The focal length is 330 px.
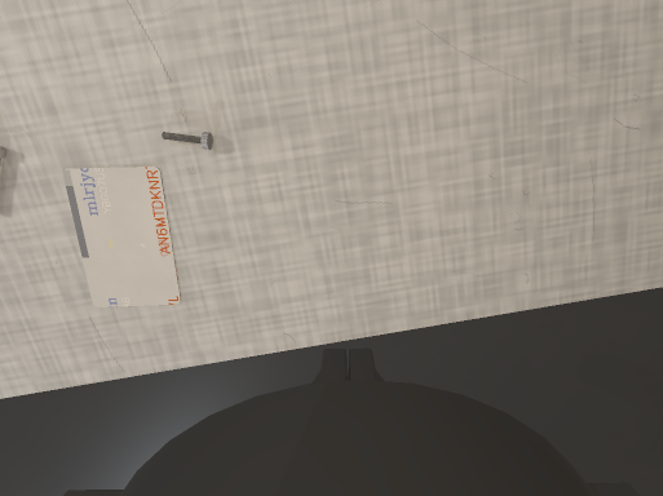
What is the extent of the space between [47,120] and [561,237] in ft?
1.021

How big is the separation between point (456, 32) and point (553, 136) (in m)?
0.083

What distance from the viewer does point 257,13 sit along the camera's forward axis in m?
0.172

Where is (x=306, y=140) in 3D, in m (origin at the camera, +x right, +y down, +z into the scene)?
(-0.013, -0.062, 0.189)

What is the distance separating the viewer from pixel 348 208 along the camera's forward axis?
7.89 inches

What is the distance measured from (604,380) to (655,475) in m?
0.112

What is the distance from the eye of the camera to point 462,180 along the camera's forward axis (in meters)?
0.195

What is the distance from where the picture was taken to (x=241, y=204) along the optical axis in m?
0.200

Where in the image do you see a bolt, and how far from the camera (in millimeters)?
[191, 138], 183 millimeters

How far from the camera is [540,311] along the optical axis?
22.1 cm

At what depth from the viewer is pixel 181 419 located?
0.801ft

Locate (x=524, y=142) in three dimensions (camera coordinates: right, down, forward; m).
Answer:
(0.116, -0.063, 0.189)

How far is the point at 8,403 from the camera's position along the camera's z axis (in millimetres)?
240

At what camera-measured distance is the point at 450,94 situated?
0.182 m

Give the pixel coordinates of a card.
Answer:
(123,235)
